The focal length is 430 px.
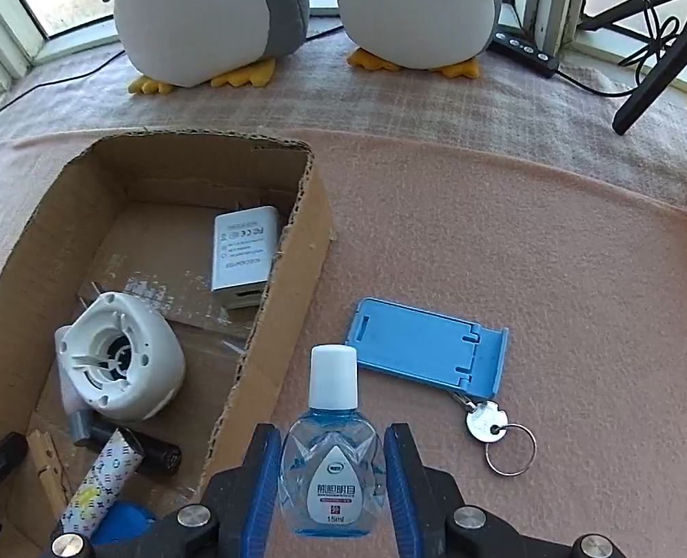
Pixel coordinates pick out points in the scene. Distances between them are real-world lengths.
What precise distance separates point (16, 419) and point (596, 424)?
1.097ft

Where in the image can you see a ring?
(535, 443)

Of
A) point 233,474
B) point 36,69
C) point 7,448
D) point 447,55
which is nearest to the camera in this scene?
point 233,474

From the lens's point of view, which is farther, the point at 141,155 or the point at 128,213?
the point at 128,213

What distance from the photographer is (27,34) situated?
0.43m

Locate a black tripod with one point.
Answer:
[674, 48]

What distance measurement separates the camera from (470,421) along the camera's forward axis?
18.5cm

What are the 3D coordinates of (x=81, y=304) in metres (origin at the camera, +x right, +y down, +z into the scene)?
(-0.170, 0.012, 0.240)

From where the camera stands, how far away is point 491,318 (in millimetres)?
210

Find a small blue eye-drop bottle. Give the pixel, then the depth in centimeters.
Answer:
(334, 489), 10.1 centimeters

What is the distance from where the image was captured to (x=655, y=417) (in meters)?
0.17

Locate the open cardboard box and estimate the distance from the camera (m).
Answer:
(288, 289), 0.177 m

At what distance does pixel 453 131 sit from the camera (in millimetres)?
276

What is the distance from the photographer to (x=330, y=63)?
0.33m

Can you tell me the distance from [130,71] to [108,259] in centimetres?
26.6

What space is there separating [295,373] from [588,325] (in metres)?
0.16

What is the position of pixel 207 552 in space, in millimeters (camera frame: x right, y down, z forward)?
(-26, 51, 65)

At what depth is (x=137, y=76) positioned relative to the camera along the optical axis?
375 mm

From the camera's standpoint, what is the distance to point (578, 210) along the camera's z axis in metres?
0.24

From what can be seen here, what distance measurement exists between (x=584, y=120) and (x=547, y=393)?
215mm

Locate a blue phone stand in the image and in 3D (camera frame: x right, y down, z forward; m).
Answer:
[426,351], at (0.040, 0.035, 0.201)

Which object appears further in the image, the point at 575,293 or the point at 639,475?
the point at 575,293
